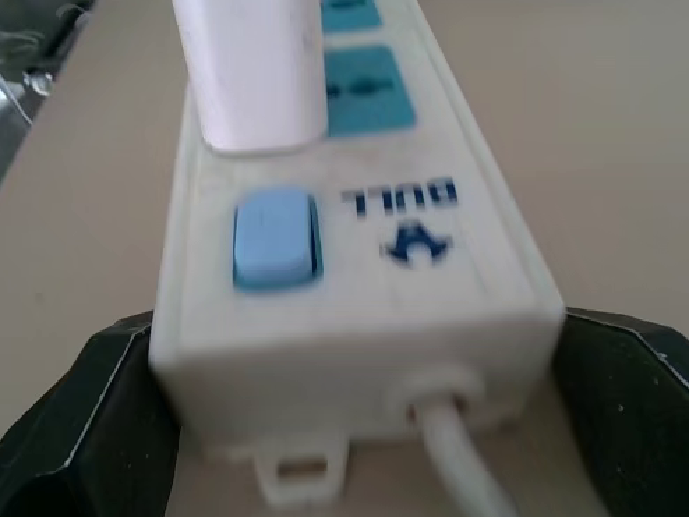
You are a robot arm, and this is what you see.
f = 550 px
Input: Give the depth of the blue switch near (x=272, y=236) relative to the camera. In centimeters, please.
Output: It's 7.7 centimeters away.
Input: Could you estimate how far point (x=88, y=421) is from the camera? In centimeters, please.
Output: Somewhere near 6.0 centimeters.
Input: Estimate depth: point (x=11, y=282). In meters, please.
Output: The depth is 0.127 meters.
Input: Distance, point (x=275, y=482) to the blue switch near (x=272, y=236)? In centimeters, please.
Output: Somewhere around 4.0 centimeters.
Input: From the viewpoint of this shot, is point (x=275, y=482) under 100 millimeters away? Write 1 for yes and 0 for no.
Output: 1
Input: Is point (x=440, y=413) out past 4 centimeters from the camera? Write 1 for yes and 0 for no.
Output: 1
